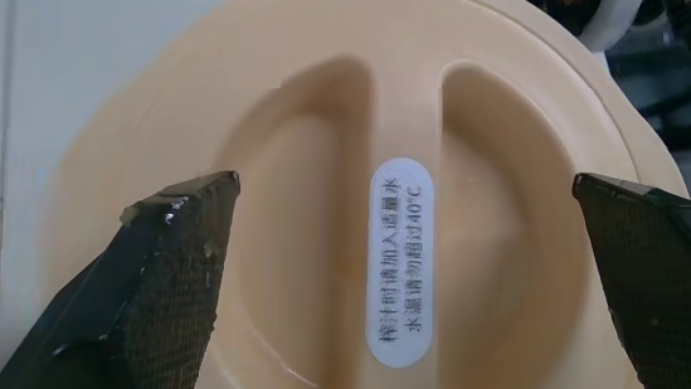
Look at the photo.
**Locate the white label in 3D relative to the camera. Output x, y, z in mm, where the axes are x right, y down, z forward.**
(8, 8, 99)

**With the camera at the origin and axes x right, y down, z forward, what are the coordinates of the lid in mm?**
(7, -9, 105)

